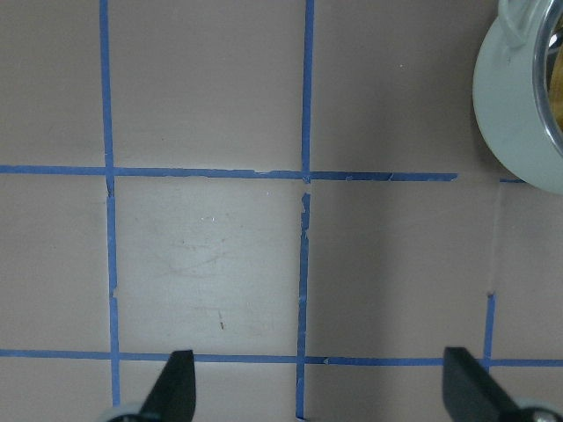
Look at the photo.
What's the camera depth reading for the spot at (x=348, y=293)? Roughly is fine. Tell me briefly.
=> Roughly 51 centimetres from the viewpoint.
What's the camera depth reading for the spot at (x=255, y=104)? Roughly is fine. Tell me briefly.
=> Roughly 48 centimetres from the viewpoint.
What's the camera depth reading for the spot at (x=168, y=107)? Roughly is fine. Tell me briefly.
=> Roughly 48 centimetres from the viewpoint.
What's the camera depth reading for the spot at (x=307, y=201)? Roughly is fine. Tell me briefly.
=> Roughly 50 centimetres from the viewpoint.
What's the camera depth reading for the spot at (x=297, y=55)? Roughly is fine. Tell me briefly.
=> Roughly 47 centimetres from the viewpoint.
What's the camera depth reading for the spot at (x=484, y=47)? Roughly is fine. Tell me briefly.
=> Roughly 43 centimetres from the viewpoint.
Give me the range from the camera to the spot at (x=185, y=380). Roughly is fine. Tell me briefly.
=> Its depth is about 13 centimetres.
